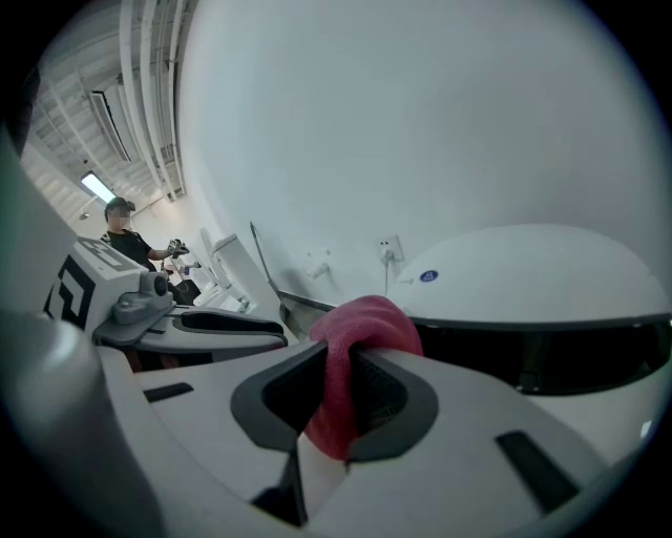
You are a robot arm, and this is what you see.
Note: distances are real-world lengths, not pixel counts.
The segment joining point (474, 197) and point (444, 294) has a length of 265 millimetres.
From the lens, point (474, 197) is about 244 millimetres away.
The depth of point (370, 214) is 432 millimetres.
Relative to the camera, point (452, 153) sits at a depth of 227 millimetres.
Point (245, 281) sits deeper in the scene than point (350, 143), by 301 millimetres.
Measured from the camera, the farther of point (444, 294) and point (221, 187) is point (221, 187).
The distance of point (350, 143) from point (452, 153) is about 242 millimetres.
